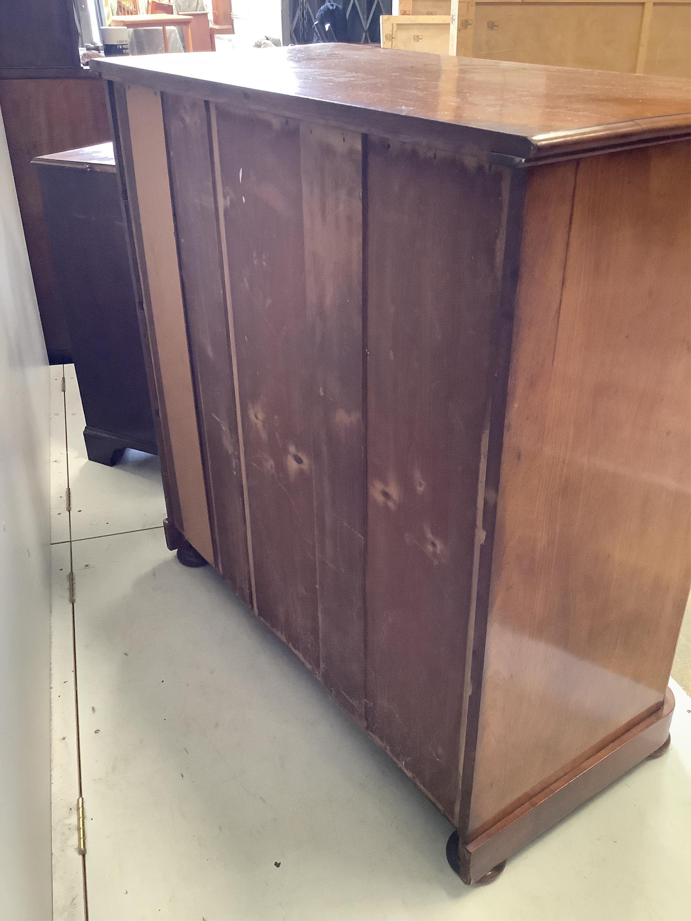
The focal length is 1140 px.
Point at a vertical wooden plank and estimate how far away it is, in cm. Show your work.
Location: (427, 441)
Opposite edges: (417, 782), (436, 151)
Apparent span = sqrt((436 - 417)^2 + (782 - 151)^2) = 631 px
True span ≈ 85.0 cm
Depth = focal length * true span / apparent span = 1140 * 85.0 / 631 = 153.6 cm
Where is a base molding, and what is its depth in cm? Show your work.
Location: (565, 795)
Opposite edges: (458, 872), (674, 708)
Apparent span = sqrt((674 - 458)^2 + (872 - 708)^2) = 271 px
True span ≈ 42.7 cm
Depth = focal length * true span / apparent span = 1140 * 42.7 / 271 = 179.6 cm
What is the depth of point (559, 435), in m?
1.474
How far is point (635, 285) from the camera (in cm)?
143.8
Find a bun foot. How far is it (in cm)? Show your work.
Location: (457, 863)
Opposite edges: (446, 847), (494, 879)
Apparent span = sqrt((494 - 446)^2 + (879 - 847)^2) = 58 px
True span ≈ 8.9 cm
Depth = focal length * true span / apparent span = 1140 * 8.9 / 58 = 174.9 cm
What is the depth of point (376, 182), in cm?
147.7
